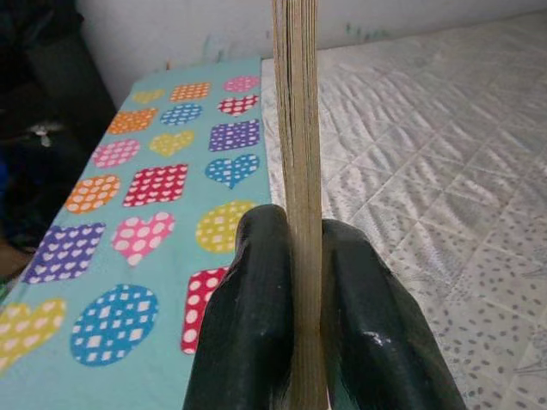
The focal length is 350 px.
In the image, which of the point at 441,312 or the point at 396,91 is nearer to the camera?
the point at 441,312

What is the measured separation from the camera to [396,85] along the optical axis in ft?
3.340

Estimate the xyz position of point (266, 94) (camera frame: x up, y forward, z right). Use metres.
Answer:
(0.344, 1.096, -0.024)

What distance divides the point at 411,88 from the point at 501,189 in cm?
46.7

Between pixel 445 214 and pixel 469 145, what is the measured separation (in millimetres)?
232

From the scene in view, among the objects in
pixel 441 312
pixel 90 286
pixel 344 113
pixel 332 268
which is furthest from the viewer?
pixel 344 113

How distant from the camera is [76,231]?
722 mm

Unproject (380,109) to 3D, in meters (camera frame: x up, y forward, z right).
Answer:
(0.250, 0.914, 0.280)

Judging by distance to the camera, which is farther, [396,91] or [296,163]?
[396,91]

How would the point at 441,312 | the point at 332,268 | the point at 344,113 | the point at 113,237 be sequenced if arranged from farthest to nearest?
the point at 344,113
the point at 113,237
the point at 441,312
the point at 332,268

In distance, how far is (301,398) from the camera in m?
0.082

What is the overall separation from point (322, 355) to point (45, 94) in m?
1.255

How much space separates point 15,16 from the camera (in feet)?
3.023

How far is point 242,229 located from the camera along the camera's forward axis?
0.288 feet

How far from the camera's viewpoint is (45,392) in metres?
0.470

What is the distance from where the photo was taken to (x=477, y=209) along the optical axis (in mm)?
598

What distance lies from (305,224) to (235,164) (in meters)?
0.757

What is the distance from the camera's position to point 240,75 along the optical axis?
1242 millimetres

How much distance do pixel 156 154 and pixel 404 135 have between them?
616 millimetres

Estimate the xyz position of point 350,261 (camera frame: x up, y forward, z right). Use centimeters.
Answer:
(-1.2, 7.1, 1.6)

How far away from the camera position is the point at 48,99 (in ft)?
3.497

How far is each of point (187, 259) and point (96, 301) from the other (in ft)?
0.517
